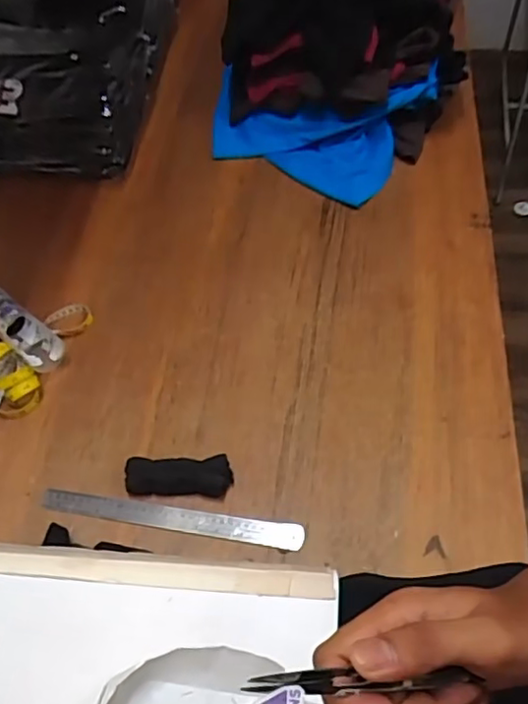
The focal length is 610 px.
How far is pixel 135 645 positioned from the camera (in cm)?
49.4

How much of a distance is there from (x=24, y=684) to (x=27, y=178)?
2.922ft

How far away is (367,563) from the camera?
68.7 centimetres

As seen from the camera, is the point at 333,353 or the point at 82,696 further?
the point at 333,353

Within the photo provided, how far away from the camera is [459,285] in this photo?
3.130 ft

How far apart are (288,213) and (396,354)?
329 mm

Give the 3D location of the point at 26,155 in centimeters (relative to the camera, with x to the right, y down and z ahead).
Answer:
(-38.5, -30.3, 108.5)

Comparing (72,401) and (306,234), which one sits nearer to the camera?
(72,401)

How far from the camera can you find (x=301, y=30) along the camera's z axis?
3.418 feet

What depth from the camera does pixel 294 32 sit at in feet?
3.449

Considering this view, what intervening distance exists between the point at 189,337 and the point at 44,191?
0.421 meters

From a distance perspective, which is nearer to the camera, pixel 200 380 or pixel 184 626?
pixel 184 626

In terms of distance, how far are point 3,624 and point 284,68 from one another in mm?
926

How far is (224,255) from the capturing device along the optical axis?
997 millimetres

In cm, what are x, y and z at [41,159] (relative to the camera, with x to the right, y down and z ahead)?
(-36.1, -29.9, 108.9)

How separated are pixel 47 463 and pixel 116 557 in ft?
0.966

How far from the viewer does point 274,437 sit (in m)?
0.794

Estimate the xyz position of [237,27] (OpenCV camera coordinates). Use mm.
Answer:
(-39, -505, 1096)

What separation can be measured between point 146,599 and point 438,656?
1.103ft

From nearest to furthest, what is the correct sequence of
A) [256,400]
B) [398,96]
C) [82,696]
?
[82,696] < [256,400] < [398,96]

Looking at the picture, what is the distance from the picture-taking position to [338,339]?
2.929ft

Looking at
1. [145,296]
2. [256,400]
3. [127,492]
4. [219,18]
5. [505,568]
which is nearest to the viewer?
[505,568]

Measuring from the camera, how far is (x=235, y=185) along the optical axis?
1084mm
